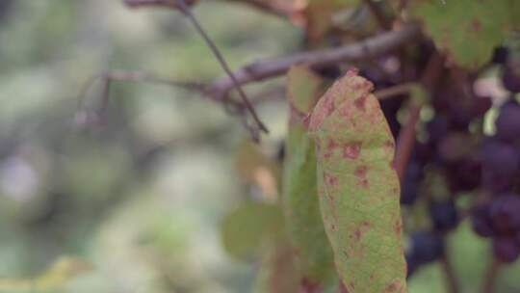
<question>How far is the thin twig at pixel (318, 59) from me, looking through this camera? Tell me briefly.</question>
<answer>Roughly 567 millimetres.</answer>
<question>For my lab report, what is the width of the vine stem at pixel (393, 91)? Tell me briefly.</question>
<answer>Just about 3 millimetres.</answer>
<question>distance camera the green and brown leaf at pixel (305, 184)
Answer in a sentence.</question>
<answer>The depth is 534 millimetres.</answer>
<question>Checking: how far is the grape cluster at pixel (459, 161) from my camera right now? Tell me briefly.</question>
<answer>Roughly 585 millimetres from the viewpoint.</answer>
